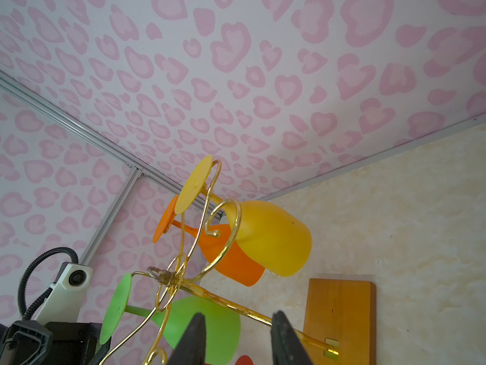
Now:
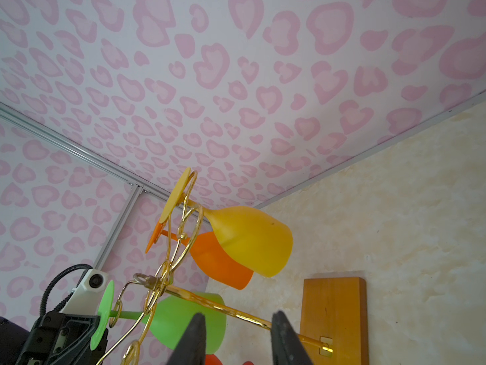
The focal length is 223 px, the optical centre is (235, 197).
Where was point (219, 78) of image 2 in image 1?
[237, 62]
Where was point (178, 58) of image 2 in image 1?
[195, 35]
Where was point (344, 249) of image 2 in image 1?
[353, 252]
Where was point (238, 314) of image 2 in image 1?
[250, 313]
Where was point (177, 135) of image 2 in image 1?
[184, 119]
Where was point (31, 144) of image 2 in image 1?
[24, 115]
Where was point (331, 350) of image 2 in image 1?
[336, 353]
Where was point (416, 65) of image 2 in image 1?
[449, 67]
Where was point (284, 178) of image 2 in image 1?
[291, 173]
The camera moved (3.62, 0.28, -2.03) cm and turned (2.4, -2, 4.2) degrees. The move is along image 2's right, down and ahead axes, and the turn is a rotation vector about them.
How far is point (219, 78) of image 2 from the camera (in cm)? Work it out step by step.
In image 1: (237, 62)
Lens distortion: small, but non-square pixels can throw off triangulation
Estimated depth ≈ 48.2 cm
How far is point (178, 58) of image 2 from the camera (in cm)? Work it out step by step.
In image 1: (195, 35)
Lens distortion: small, but non-square pixels can throw off triangulation
Estimated depth ≈ 47.2 cm
